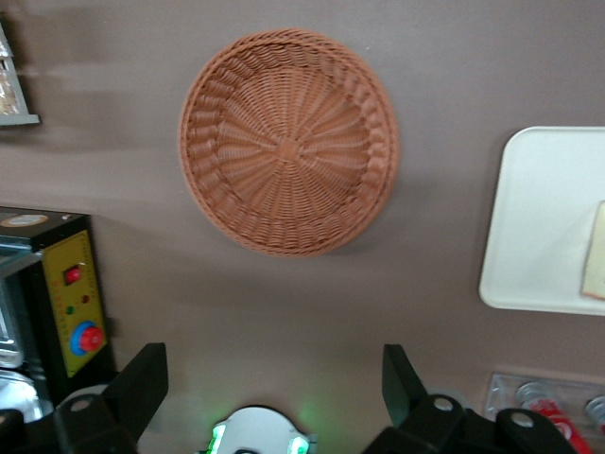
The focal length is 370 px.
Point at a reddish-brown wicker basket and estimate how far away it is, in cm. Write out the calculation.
Location: (290, 141)
Edges: (289, 29), (289, 255)
Apparent size = 255 - 29 = 226 px
Real size ≈ 28.9 cm
Depth = focal length × real size / apparent size = 370 × 28.9 / 226 = 47.3 cm
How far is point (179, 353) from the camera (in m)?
0.69
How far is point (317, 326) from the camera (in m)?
0.63
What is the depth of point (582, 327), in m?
0.56
